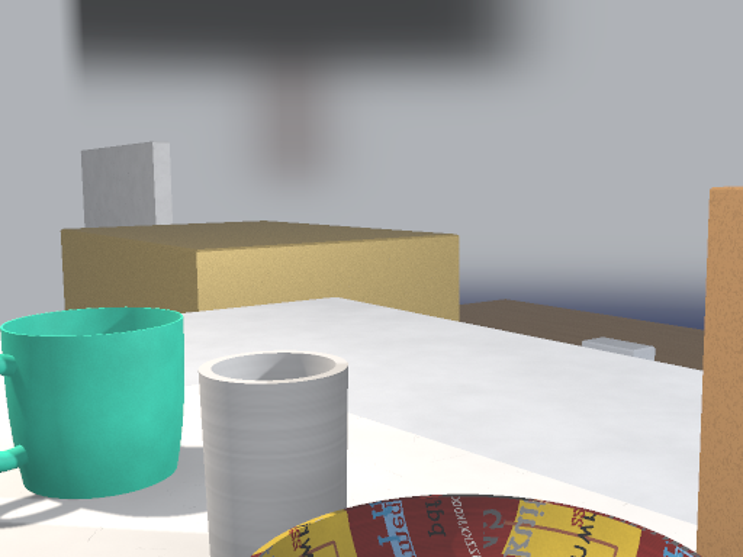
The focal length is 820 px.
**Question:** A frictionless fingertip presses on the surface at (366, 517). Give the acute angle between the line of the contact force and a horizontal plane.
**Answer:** Around 16°.

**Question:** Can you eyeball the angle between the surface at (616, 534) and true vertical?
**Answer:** Around 17°.

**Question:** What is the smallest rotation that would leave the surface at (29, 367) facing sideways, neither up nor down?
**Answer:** Around 1°.

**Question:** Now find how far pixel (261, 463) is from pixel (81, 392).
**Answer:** Around 133 mm.

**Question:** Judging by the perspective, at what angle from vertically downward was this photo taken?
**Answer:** Around 83°.

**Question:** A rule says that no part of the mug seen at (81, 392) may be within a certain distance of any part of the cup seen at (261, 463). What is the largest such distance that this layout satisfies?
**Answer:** Around 79 mm.

